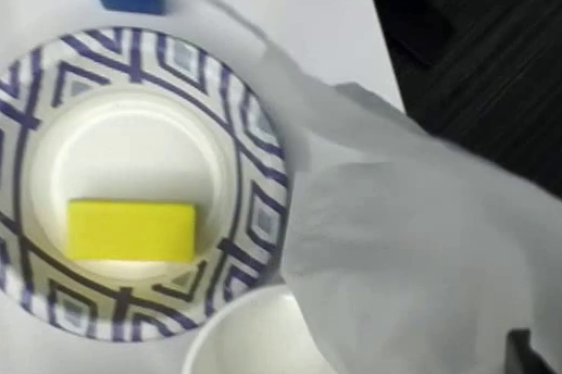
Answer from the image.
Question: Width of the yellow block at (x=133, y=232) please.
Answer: 31 mm

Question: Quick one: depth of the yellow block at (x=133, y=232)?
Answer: 401 mm

